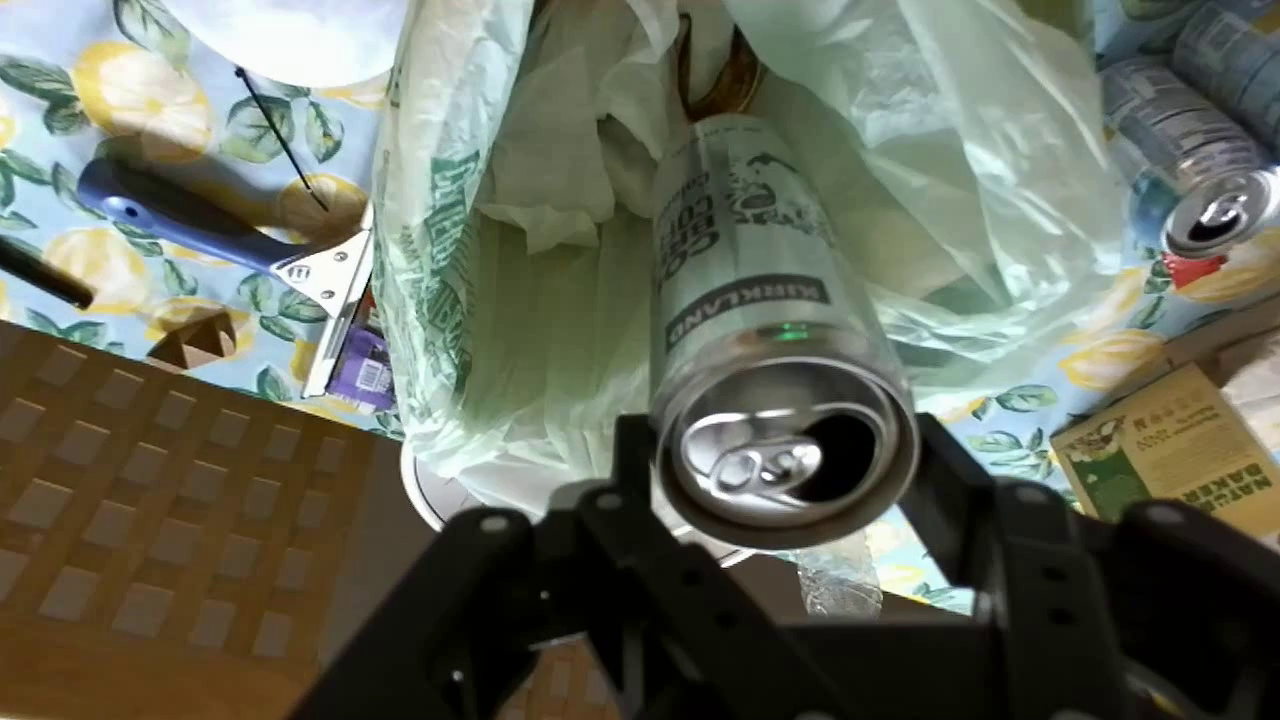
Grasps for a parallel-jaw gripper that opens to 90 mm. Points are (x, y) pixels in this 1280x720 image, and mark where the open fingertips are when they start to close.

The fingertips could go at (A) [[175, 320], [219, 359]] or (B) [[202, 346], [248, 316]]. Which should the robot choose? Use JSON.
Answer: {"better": "A", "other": "finger_hits_object"}

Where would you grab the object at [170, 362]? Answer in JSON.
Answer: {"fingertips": [[184, 314], [239, 355]]}

